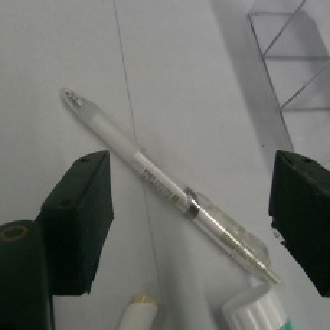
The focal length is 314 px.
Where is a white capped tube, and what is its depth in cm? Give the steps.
Pixel: (251, 312)
Edges: (222, 306), (283, 306)
Size in the image = 283 - 222 = 61 px
Real size ≈ 2.6 cm
Distance from the camera = focal length · real size / size in the image = 314 · 2.6 / 61 = 13.4 cm
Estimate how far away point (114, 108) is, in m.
0.178
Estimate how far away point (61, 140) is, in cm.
16.4
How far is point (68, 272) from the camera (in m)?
0.074
